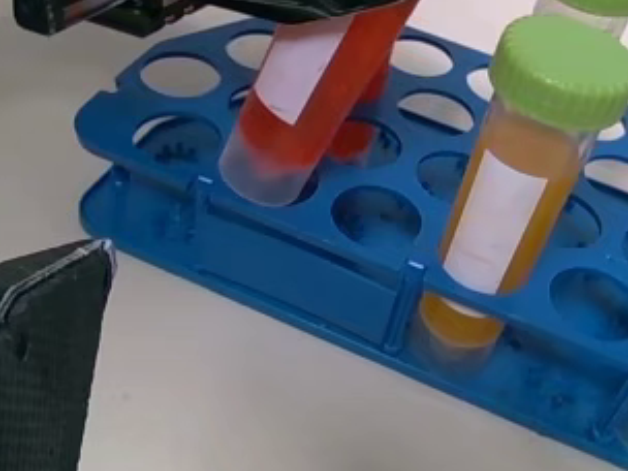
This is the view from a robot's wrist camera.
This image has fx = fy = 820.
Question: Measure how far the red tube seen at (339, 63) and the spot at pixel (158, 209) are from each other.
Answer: My estimate is 88 millimeters.

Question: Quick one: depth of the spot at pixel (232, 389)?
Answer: Maybe 250 millimeters.

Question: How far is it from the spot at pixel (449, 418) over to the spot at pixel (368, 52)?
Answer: Looks like 114 millimeters.

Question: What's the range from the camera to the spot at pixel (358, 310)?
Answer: Close to 252 millimeters.

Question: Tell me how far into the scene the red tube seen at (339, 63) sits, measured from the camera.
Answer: It's 215 millimeters away.

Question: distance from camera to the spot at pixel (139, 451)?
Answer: Looks like 230 millimeters.

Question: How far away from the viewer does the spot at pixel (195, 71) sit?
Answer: Around 297 millimeters.

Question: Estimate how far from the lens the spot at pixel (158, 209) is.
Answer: Depth: 269 millimeters.

